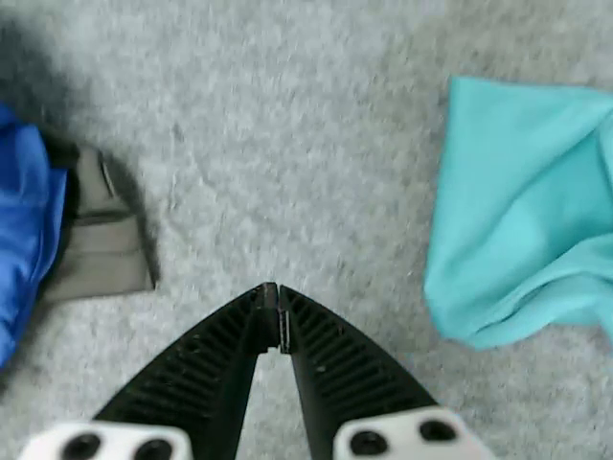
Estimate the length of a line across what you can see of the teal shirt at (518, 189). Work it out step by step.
True size ≈ 13.1 cm
Edges: (518, 84), (518, 339)
Size in pixels = 339 − 84 = 255 px
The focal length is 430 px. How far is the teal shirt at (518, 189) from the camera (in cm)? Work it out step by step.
Depth = focal length × true size ÷ size in pixels = 430 × 13.1 ÷ 255 = 22.1 cm
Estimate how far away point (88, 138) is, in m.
0.222
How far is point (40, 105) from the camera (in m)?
0.218
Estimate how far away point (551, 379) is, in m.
0.259
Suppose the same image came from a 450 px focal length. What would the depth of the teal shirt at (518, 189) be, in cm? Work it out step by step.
Depth = focal length × true size ÷ size in pixels = 450 × 13.1 ÷ 255 = 23.1 cm
